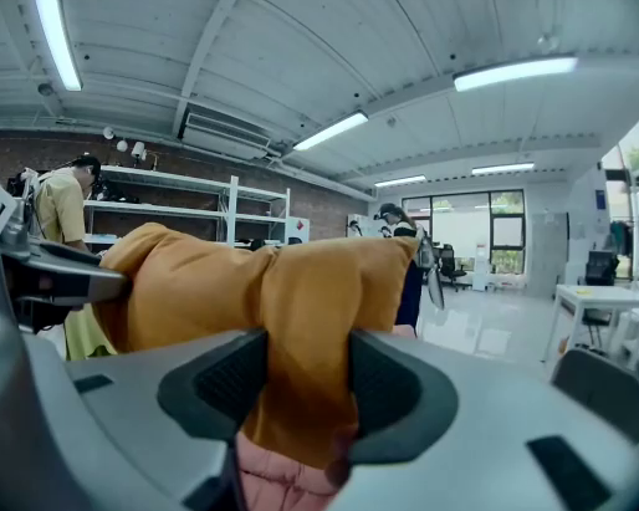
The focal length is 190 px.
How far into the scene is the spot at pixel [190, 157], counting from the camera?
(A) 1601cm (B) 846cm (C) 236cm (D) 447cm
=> (C) 236cm
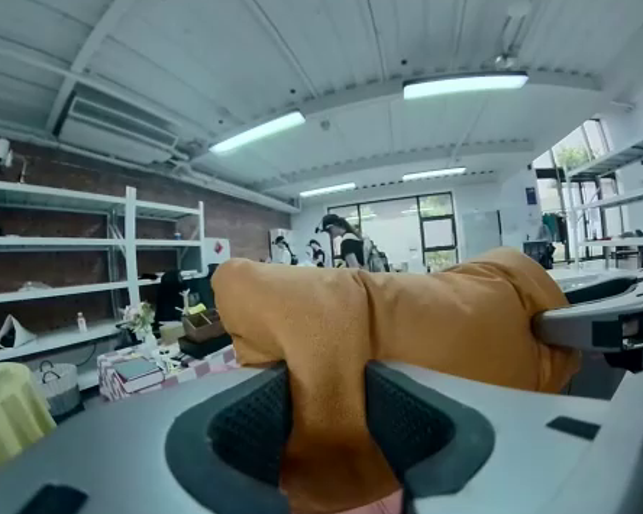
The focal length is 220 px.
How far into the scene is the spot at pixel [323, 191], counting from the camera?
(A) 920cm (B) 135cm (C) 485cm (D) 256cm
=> (C) 485cm
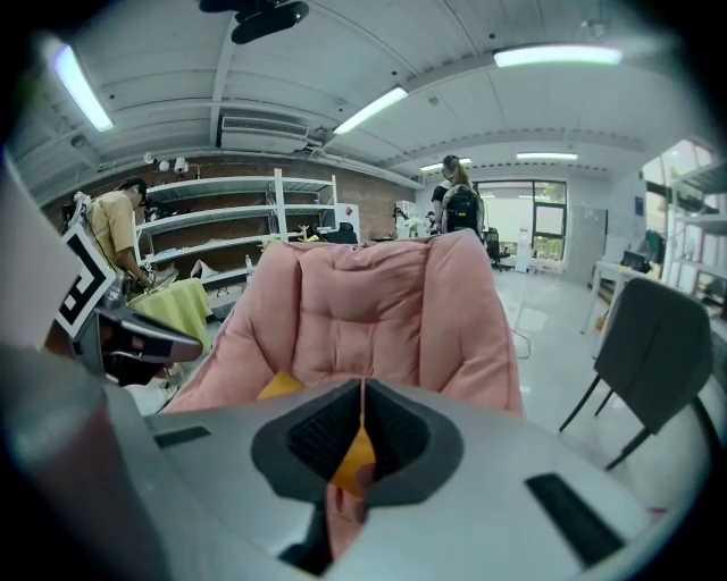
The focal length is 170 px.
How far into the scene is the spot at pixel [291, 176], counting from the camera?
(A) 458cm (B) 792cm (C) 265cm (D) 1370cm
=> (C) 265cm
